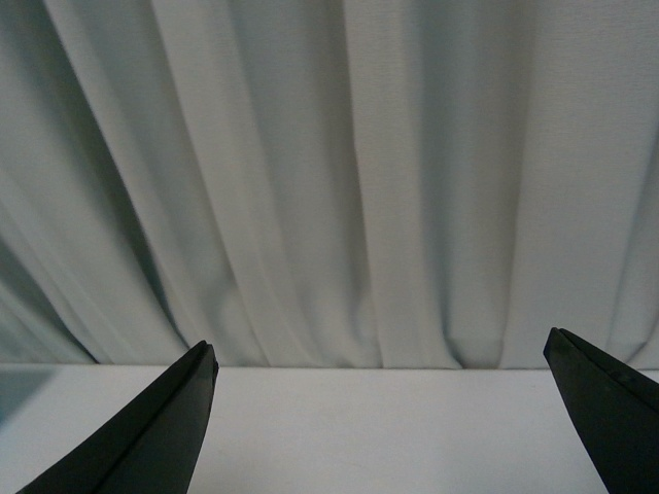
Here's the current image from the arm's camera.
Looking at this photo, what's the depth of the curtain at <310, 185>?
34.6 centimetres
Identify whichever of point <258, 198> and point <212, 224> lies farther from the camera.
Point <212, 224>
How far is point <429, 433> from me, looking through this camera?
40.4 centimetres
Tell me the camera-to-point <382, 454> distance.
39.5 centimetres
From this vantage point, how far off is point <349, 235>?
37.6 centimetres
